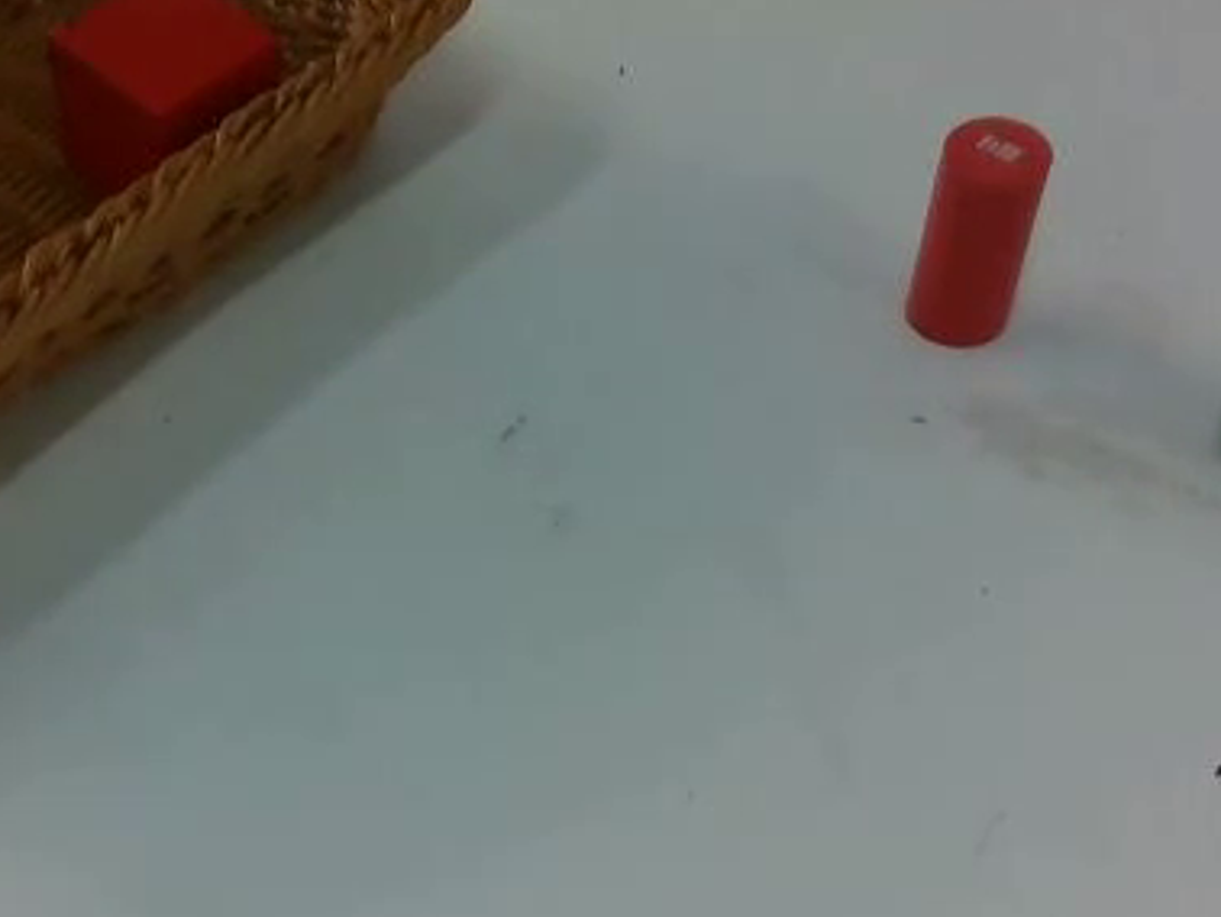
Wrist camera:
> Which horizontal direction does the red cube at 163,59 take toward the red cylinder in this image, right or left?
Right
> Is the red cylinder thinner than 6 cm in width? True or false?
True
